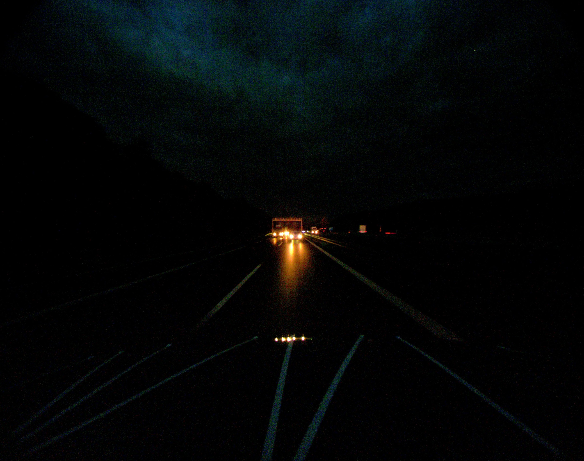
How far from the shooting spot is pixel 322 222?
75.4 ft

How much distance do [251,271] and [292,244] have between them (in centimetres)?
1500

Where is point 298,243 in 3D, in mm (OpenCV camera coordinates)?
(693, 1330, 24635)

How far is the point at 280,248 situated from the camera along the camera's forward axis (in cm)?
1943

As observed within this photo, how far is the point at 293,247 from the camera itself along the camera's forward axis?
19.5 metres

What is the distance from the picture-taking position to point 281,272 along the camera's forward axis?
8.16 meters

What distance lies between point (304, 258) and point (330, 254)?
2441 millimetres

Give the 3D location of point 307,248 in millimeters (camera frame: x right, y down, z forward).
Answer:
(1274, 1396, 17742)

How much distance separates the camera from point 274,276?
7542 mm

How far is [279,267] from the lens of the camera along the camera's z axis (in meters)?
9.18

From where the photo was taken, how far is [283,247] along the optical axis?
19348 mm

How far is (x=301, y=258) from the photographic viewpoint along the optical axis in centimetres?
1184

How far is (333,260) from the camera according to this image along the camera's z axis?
10934 mm

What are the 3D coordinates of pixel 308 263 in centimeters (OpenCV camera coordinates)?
(75, 151, 1018)
